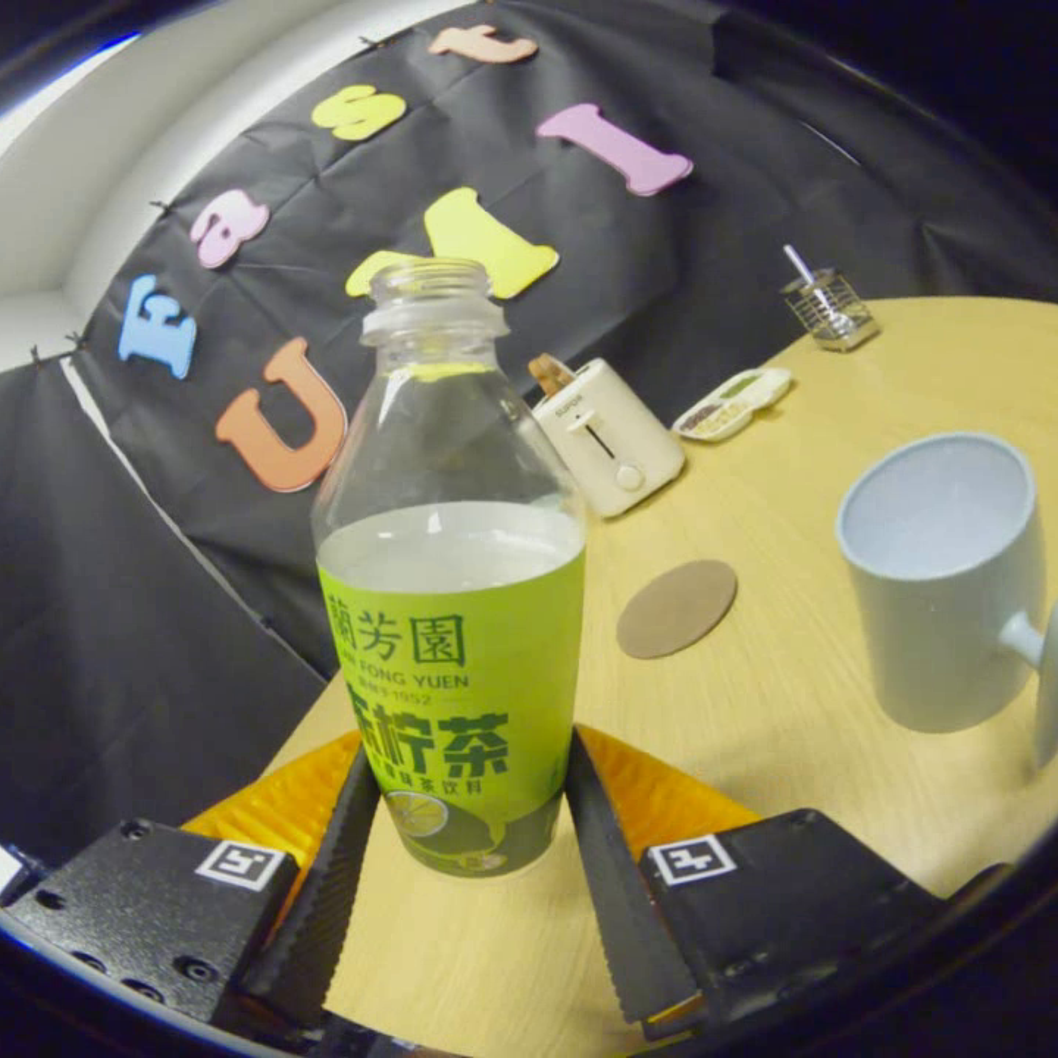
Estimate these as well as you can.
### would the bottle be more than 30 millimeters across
yep

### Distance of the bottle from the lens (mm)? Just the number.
89

